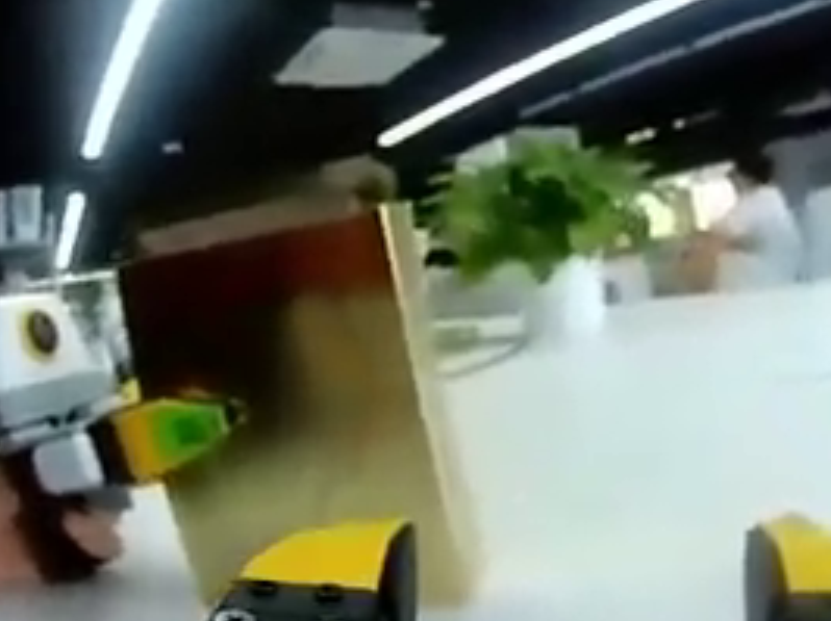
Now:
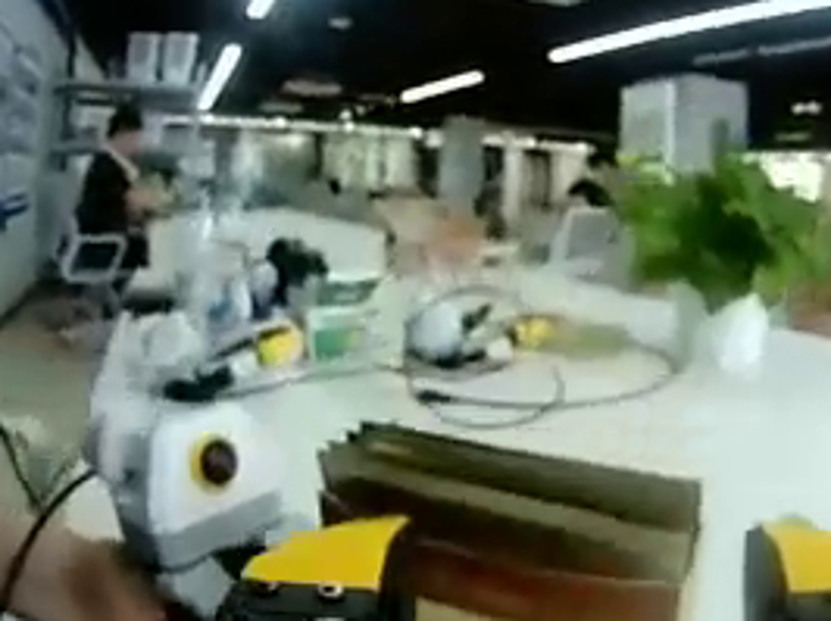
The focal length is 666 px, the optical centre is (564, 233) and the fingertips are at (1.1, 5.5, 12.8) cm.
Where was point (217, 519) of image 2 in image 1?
[52, 384]
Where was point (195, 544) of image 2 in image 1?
[33, 403]
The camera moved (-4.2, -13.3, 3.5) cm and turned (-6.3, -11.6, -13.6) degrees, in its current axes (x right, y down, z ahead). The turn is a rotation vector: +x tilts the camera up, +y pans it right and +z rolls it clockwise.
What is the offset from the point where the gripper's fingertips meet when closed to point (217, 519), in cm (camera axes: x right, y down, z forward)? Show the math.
Same point in image 1: (52, 384)
Lens distortion: too large to triangulate
Depth by eye ~ 24.3 cm
Right of the camera ~ -15.3 cm
Down from the camera ~ 12.6 cm
Offset = (right, down, depth) - fingertips = (-15.3, 12.6, 24.3) - (1.1, 5.5, 12.8) = (-16.4, 7.1, 11.5) cm
Between the fingers? no
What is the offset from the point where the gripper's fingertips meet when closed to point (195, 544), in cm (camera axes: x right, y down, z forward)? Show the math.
Same point in image 1: (33, 403)
Lens distortion: too large to triangulate
Depth by eye ~ 23.0 cm
Right of the camera ~ -15.9 cm
Down from the camera ~ 13.3 cm
Offset = (right, down, depth) - fingertips = (-15.9, 13.3, 23.0) - (1.1, 5.5, 12.8) = (-17.0, 7.8, 10.2) cm
Between the fingers? no
